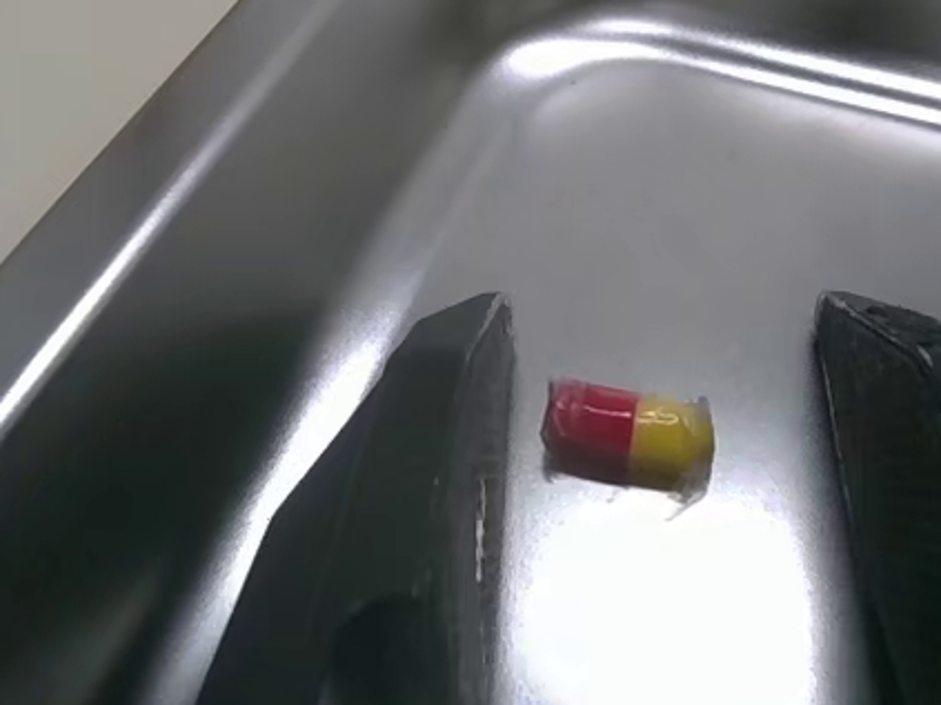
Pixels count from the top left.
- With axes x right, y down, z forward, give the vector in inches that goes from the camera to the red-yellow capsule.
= (0.0, 0.8, 3.6)
